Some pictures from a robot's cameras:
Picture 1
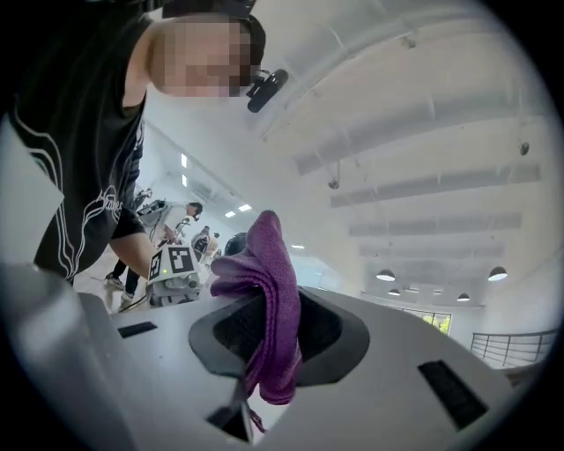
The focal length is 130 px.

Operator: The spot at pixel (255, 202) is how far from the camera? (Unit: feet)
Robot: 9.1 ft
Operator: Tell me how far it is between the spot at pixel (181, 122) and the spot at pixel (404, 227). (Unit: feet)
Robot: 20.5 ft
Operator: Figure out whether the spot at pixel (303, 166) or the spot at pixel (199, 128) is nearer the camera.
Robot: The spot at pixel (199, 128)
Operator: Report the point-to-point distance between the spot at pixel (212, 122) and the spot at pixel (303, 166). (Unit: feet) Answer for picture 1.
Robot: 7.5 ft
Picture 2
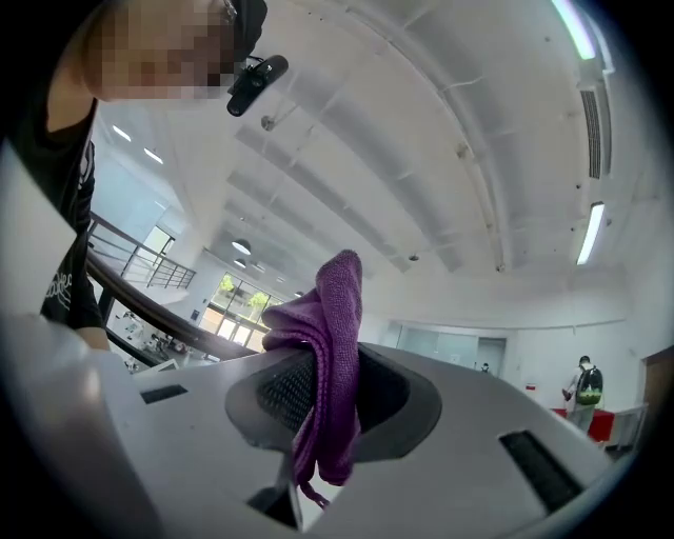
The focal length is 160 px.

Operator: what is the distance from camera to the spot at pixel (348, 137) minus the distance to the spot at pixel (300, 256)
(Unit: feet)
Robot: -14.1 ft
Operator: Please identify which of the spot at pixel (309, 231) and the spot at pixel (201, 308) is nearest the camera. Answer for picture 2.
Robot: The spot at pixel (309, 231)
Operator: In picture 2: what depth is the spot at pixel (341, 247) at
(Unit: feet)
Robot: 17.7 ft
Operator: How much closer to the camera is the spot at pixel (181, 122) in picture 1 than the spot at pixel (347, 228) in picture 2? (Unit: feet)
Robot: 8.6 ft
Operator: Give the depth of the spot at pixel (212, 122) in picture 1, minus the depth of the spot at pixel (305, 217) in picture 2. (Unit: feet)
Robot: -8.0 ft
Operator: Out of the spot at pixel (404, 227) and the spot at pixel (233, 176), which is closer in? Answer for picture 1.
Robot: The spot at pixel (233, 176)
